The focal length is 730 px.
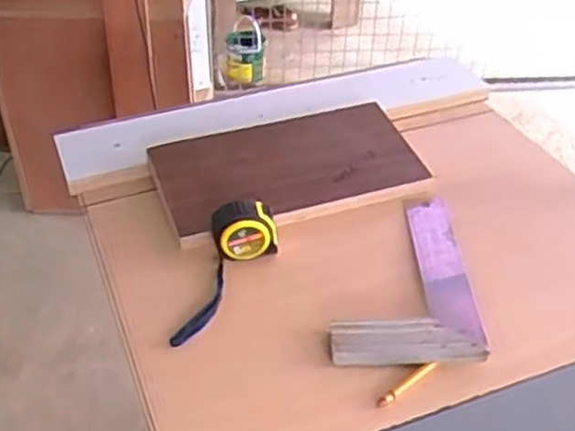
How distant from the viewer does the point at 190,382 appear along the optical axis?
24.81 inches

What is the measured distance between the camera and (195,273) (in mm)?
743

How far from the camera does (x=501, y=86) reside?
9.058 feet

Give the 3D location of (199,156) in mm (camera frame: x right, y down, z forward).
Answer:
(-102, -69, 842)

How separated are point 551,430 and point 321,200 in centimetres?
33.7

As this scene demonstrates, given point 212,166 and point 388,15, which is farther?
point 388,15

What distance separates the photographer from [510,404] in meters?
0.617

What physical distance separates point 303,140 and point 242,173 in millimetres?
94

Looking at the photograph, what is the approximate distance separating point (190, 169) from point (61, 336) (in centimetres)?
112.7

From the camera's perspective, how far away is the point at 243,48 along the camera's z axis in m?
2.623

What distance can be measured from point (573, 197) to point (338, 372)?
360 mm

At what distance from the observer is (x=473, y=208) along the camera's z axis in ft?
2.670

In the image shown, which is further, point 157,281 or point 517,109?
point 517,109

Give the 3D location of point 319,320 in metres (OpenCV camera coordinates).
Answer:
(0.030, 0.098, 0.676)

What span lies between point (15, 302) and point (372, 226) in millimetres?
1367

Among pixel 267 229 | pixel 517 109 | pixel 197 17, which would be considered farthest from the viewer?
pixel 517 109

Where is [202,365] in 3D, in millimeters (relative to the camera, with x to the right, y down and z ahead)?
(-76, 134, 645)

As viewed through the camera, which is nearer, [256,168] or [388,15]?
[256,168]

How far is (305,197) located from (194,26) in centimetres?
134.7

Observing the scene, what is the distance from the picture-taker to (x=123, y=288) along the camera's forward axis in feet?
2.403

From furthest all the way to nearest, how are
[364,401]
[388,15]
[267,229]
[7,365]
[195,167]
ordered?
[388,15]
[7,365]
[195,167]
[267,229]
[364,401]

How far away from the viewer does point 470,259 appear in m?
0.785

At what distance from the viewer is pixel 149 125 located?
89.6cm
